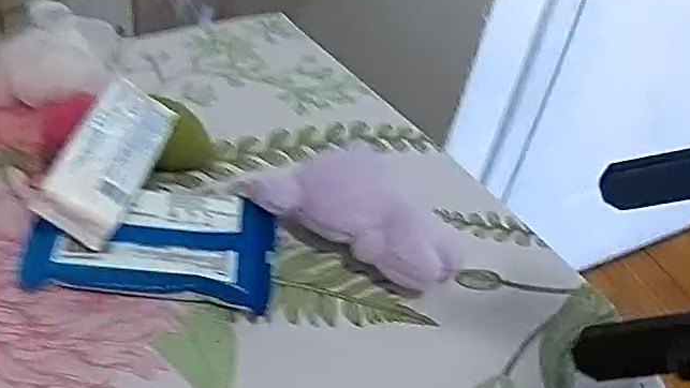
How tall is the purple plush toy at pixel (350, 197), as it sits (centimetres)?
4.0 centimeters
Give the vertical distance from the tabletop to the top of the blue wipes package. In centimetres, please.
2.2 centimeters
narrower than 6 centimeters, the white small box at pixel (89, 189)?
yes
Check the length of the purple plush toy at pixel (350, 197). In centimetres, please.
10.1 centimeters
